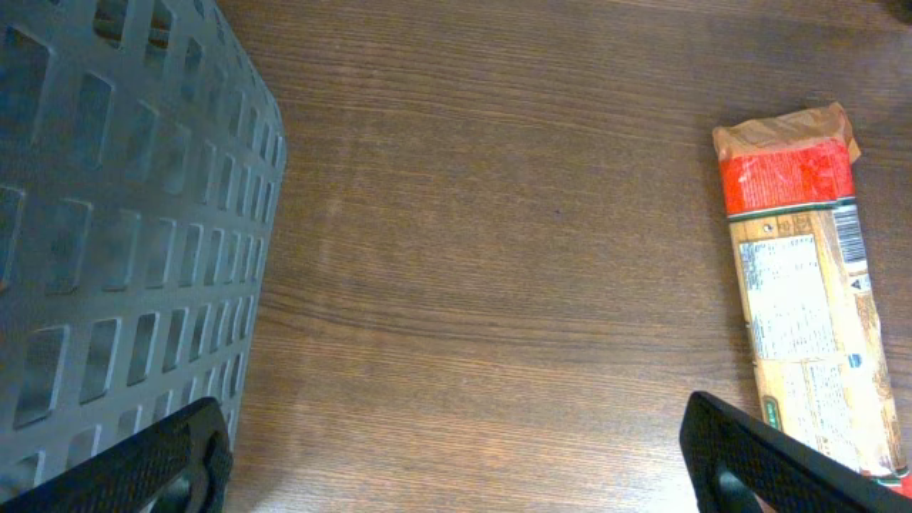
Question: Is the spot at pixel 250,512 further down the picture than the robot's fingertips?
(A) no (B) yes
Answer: B

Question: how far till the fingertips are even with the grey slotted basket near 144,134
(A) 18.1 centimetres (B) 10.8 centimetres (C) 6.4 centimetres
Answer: B

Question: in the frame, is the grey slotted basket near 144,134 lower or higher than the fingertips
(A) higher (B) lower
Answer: A

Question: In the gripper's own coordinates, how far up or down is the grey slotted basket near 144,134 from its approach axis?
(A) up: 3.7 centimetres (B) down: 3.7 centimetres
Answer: A

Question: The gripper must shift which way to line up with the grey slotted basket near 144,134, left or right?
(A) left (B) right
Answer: A

